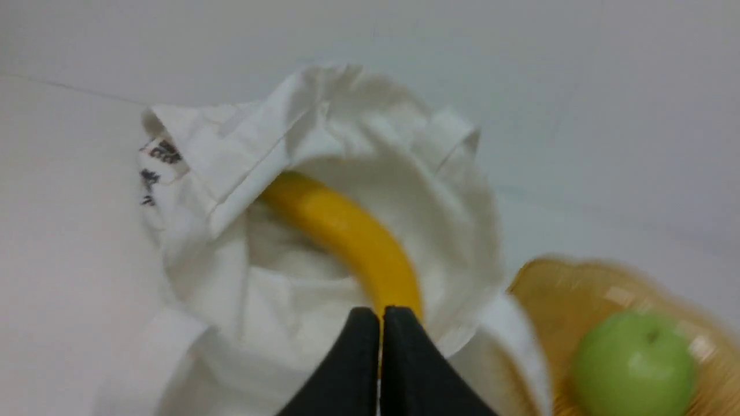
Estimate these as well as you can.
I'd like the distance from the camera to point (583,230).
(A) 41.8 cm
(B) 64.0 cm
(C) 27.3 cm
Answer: B
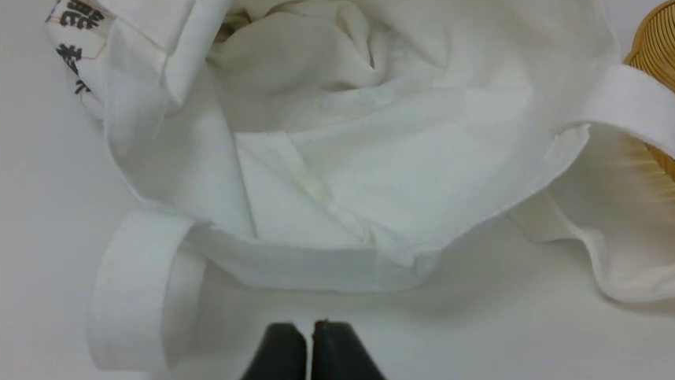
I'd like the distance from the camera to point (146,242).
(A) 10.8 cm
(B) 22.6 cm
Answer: B
